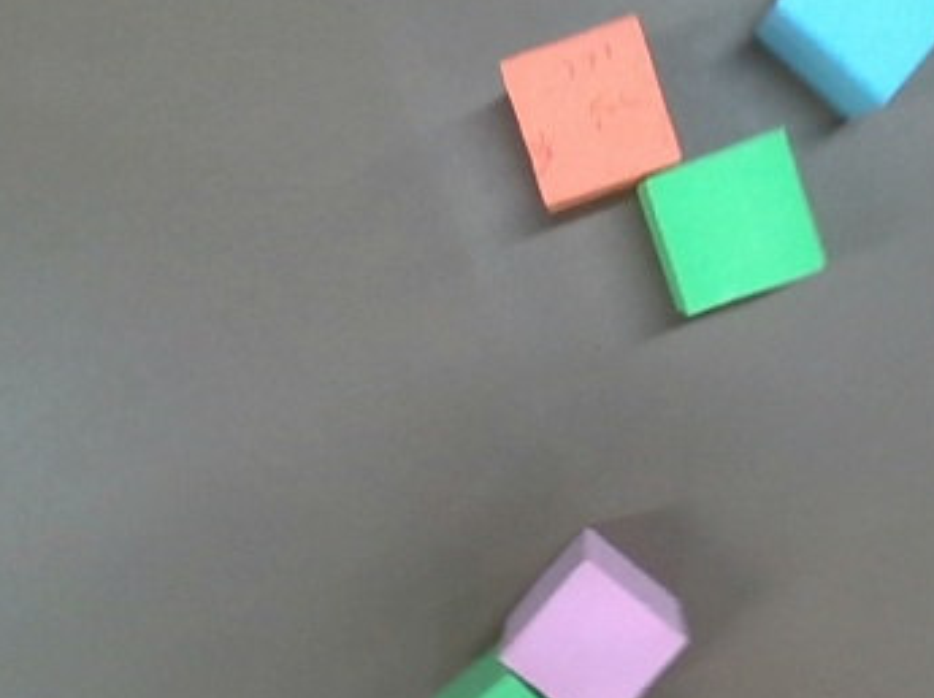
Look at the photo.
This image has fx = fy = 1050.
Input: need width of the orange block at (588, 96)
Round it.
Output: Approximately 2 inches.
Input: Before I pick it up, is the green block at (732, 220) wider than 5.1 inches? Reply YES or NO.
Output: NO
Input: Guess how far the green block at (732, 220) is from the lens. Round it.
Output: It's about 17 inches away.
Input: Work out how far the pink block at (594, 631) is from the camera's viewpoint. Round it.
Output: 18 inches or so.
